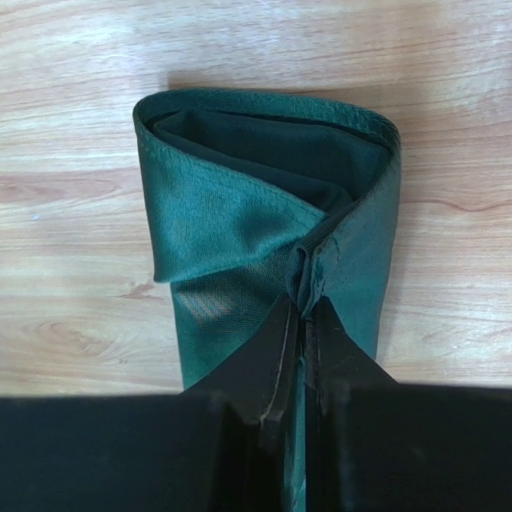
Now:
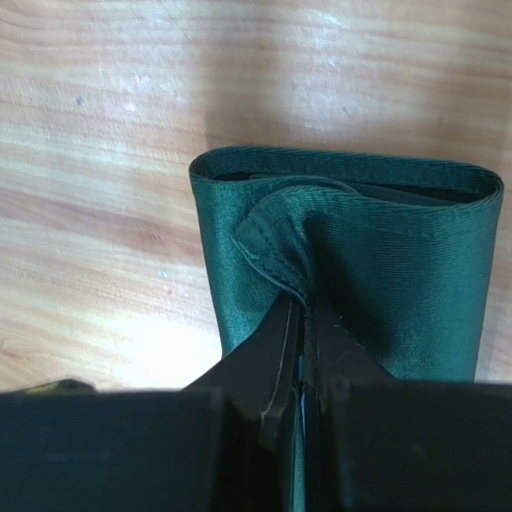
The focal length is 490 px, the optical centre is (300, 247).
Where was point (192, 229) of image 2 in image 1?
[34, 172]
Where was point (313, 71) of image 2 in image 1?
[43, 19]
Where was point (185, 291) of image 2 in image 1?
[56, 225]
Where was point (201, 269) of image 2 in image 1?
[56, 202]
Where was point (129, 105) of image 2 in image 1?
out of view
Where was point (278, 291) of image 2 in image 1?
moved
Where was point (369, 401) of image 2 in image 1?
on the gripper
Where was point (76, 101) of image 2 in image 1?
out of view
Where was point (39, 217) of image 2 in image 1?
out of view
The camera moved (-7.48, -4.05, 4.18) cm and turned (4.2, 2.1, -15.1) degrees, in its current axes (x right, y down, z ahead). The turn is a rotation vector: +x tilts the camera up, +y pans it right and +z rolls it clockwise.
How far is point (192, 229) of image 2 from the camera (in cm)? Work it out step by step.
Same point in image 1: (34, 172)
Lens distortion: small
With the camera's turn undone = (34, 172) rotated by (-4.2, -2.1, 15.1) degrees = (39, 138)
Shift in x = 39 - 192 = -153 px
Pixels from centre = 39 - 300 = -261 px
Depth = (focal length * move right - pixels from centre * move ahead) / shift = (490 * (-7.48) - (-261) * 4.18) / (-153) = (-3665.2 - (-1090.98)) / (-153) = -2574.22 / (-153) = 16.8 cm
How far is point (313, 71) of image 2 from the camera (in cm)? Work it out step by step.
Same point in image 1: (43, 19)
Lens distortion: small
With the camera's turn undone = (43, 19) rotated by (-4.2, -2.1, 15.1) degrees = (92, -2)
Shift in x = 92 - 313 = -221 px
Pixels from centre = 92 - 300 = -208 px
Depth = (focal length * move right - pixels from centre * move ahead) / shift = (490 * (-7.48) - (-208) * 4.18) / (-221) = (-3665.2 - (-869.44)) / (-221) = -2795.76 / (-221) = 12.7 cm
